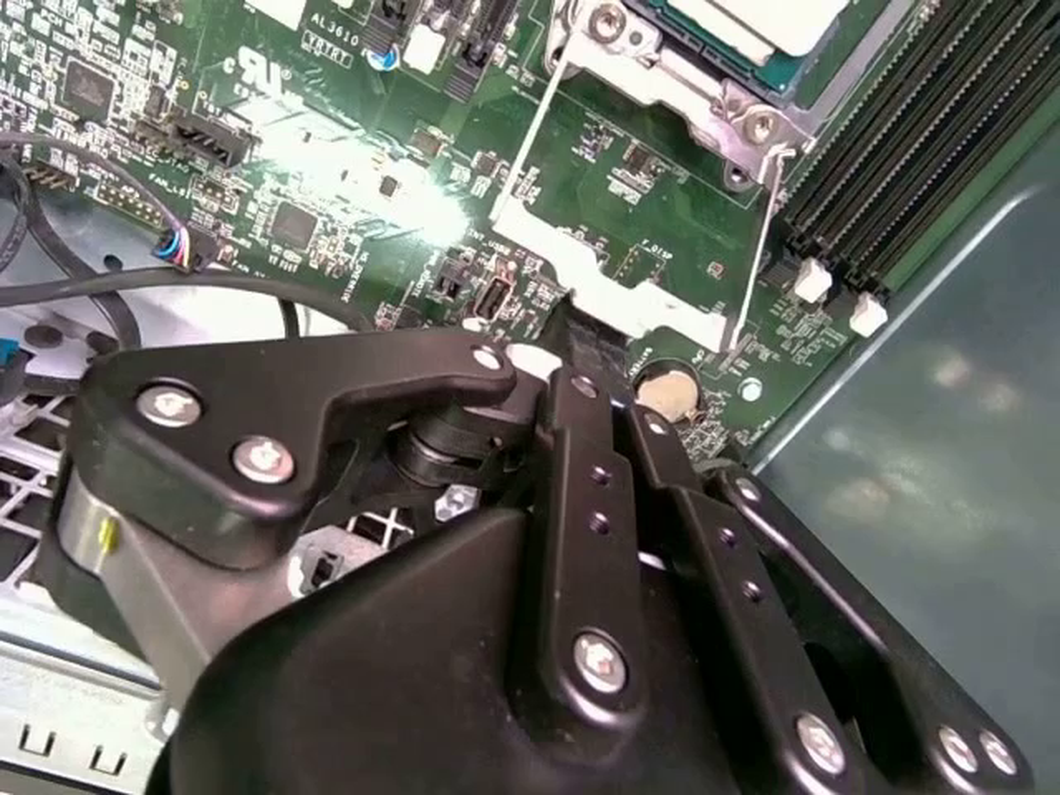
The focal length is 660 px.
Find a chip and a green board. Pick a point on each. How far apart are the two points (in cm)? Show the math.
Chip: at (292, 224), depth ≈ 18.6 cm
Green board: at (343, 128), depth ≈ 17.2 cm
Difference in the image plane ≈ 2.8 cm
Depth difference = 18.6 - 17.2 = 1.4 cm
Straight-line distance = sqrt(difference in the image plane^2 + depth difference^2) = sqrt(2.8^2 + 1.4^2) = 3.1 cm
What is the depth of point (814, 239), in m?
0.18
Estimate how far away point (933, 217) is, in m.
0.18
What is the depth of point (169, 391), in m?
0.07
